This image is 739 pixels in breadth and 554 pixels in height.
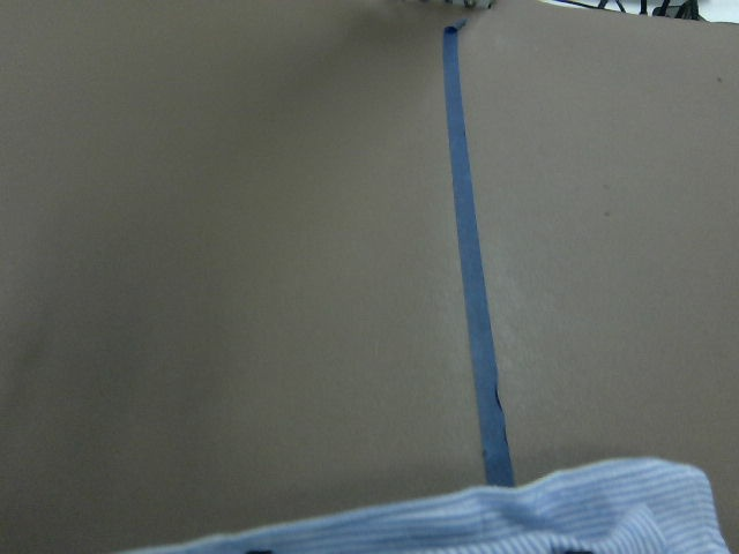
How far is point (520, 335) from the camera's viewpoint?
226 millimetres

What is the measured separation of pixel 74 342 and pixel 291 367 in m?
0.085

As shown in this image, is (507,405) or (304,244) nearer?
(507,405)

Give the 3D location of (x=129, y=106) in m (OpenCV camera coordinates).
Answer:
(-0.132, -0.093, 0.293)

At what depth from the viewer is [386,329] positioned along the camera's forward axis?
0.729 feet

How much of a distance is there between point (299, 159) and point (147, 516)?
17.8 cm

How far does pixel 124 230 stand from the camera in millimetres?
241

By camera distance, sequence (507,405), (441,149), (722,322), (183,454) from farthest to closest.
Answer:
(441,149) > (722,322) > (507,405) > (183,454)

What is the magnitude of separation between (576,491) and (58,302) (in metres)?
0.210

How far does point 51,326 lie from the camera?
210mm

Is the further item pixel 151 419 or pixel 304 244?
pixel 304 244

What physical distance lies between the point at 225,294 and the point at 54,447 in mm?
82

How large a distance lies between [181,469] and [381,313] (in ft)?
0.315

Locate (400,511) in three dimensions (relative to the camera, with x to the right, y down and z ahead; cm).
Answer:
(0.9, 7.6, 17.1)

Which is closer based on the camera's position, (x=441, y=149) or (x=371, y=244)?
(x=371, y=244)

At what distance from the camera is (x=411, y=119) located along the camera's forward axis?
307 millimetres

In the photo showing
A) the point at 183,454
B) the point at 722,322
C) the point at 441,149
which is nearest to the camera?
the point at 183,454

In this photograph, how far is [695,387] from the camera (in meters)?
0.218

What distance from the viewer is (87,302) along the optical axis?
0.714ft

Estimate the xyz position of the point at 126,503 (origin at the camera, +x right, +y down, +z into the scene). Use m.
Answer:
(-0.080, 0.075, 0.174)

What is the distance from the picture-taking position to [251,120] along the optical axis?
294 millimetres

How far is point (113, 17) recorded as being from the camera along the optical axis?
344mm

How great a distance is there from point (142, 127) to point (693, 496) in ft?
0.969
